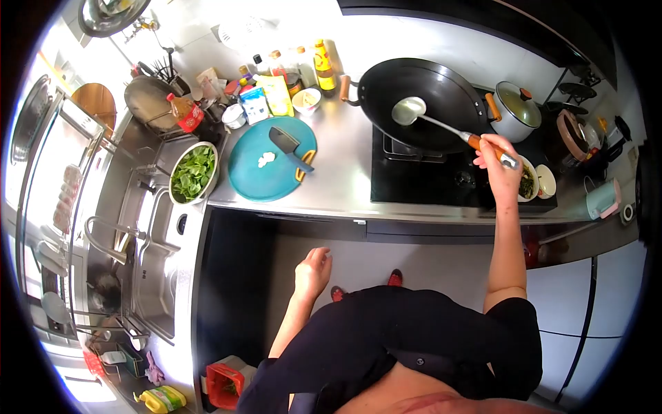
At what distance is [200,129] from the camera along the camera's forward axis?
0.750m

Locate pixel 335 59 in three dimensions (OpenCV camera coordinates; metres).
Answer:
(0.023, -0.520, 0.701)

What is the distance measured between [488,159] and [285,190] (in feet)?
1.935

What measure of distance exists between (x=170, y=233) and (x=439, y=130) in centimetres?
129.7

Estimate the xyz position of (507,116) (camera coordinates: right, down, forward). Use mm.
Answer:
(581, -253, 471)

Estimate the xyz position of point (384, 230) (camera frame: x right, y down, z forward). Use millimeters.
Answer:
(287, 188, 1066)

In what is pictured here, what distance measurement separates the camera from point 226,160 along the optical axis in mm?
781

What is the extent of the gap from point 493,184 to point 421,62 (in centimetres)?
50.0

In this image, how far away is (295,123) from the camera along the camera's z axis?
78.3 cm

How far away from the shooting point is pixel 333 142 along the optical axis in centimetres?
75.7

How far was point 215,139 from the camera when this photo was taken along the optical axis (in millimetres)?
819

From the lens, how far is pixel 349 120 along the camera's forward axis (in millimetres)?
814

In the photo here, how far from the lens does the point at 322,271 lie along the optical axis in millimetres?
450

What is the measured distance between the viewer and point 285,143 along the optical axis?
0.741 metres

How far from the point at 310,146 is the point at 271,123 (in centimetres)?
22.1

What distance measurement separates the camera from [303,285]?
426mm

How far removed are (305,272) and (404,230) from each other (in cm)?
68.6

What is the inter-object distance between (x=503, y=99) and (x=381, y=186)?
0.535 metres
